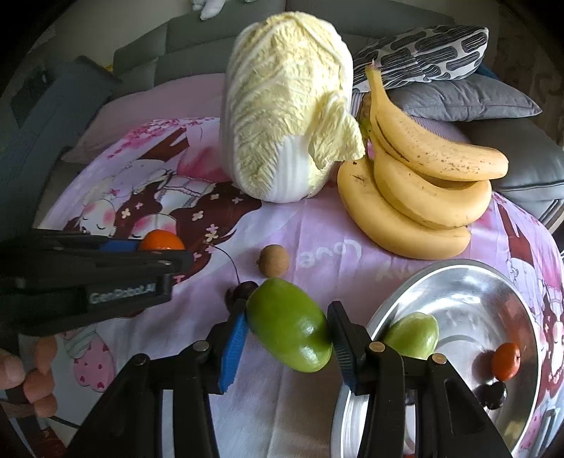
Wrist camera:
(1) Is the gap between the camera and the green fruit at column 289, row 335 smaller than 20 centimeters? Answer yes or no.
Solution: yes
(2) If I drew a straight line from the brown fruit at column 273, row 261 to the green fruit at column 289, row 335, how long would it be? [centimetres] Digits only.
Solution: 7.6
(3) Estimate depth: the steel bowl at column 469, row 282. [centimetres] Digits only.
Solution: 14.4
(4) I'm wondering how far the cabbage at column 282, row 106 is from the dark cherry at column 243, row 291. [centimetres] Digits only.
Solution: 13.0
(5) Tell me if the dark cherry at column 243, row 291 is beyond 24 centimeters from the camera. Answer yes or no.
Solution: no
